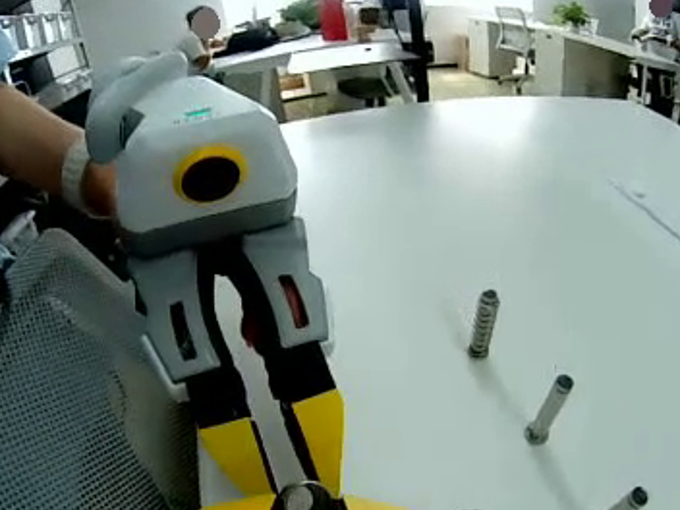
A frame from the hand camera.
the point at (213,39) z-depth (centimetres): 329
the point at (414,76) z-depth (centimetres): 99
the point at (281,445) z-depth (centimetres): 25
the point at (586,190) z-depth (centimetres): 49
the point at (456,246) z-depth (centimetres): 41
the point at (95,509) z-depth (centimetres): 18
